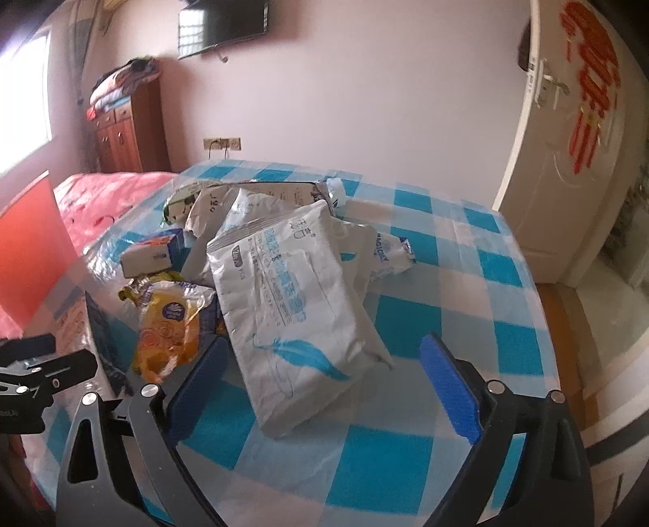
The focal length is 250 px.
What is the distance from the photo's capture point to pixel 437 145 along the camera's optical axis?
111.5cm

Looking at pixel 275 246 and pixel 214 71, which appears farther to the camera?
pixel 214 71

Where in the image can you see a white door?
(568, 142)

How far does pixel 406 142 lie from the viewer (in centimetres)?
116.4

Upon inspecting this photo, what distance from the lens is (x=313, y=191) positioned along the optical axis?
0.232m

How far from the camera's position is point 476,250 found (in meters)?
0.250

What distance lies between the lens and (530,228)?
860 mm

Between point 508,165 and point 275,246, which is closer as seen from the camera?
point 275,246

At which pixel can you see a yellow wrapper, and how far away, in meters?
[170, 324], 0.129 meters

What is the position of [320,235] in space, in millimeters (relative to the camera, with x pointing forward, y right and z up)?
(151, -4, 20)

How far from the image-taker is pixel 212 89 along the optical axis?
4.013 ft

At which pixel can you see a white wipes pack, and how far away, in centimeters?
[284,308], 13.6 centimeters

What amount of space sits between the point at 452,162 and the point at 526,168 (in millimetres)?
502

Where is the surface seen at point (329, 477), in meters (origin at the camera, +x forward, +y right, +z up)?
(0.098, 0.001, -0.111)

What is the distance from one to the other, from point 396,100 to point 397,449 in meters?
1.369

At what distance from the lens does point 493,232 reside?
0.930 ft

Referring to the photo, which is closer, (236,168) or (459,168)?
(236,168)

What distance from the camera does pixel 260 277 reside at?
14.4cm

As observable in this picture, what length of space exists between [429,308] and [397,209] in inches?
6.16

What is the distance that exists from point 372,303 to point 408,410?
0.086m
